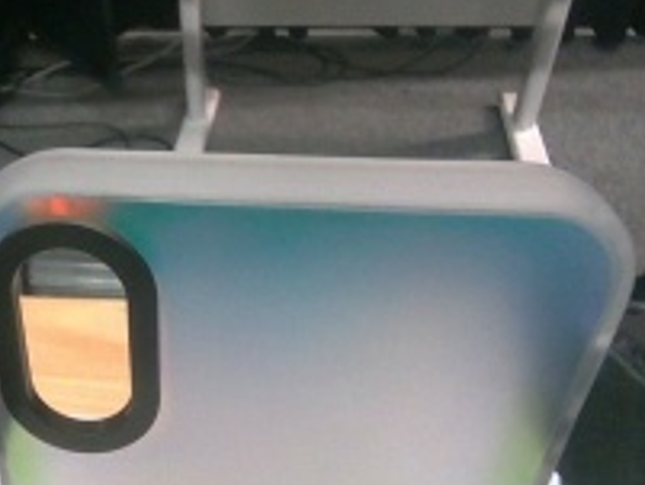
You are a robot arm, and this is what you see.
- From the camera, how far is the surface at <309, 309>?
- approximately 7.0 centimeters
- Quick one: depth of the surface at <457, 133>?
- approximately 173.5 centimeters
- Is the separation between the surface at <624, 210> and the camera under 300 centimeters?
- yep
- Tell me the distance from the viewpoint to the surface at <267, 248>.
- approximately 6.6 centimeters
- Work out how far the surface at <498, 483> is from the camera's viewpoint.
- approximately 8.4 centimeters
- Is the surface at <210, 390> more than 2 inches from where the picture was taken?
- yep
